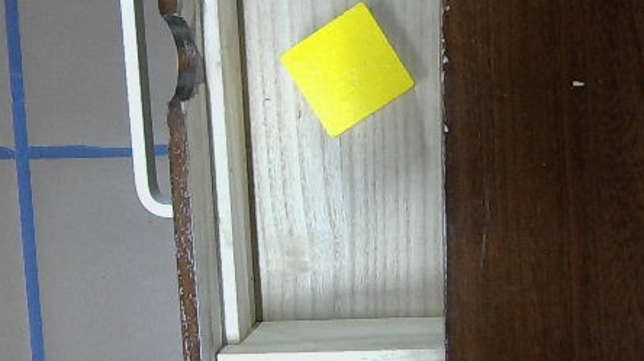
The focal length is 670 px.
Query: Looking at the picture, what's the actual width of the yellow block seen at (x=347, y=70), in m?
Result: 0.050 m wide.
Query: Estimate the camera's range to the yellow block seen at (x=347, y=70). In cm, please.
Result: Roughly 33.4 cm from the viewpoint.
